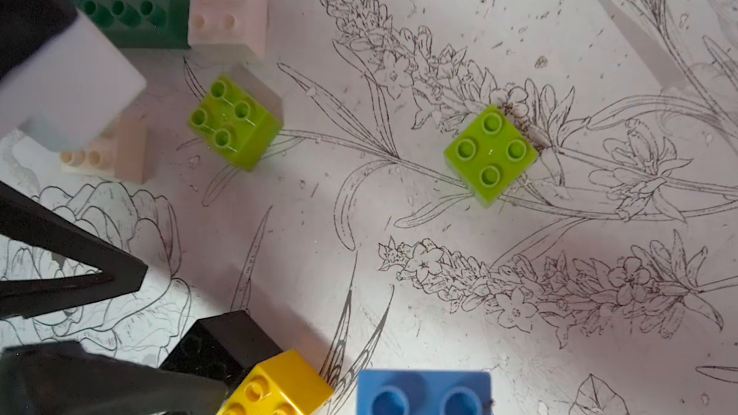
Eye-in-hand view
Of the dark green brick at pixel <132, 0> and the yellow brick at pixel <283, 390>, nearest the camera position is the yellow brick.
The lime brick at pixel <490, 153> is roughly 32 millimetres across.
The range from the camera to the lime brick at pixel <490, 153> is 190 millimetres.
